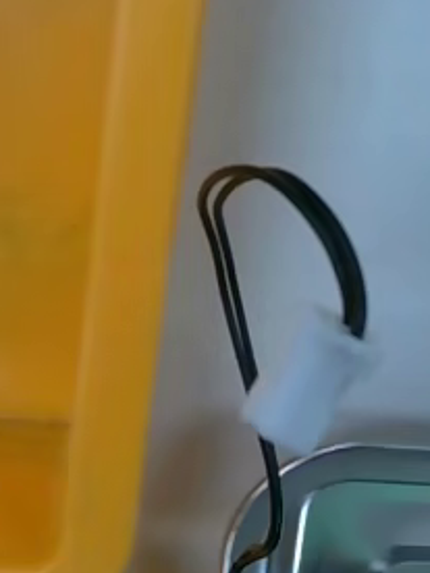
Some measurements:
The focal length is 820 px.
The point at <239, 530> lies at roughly 24 centimeters from the camera.
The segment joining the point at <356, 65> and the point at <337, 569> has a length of 17 centimeters.
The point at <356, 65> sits 23 centimeters from the camera.
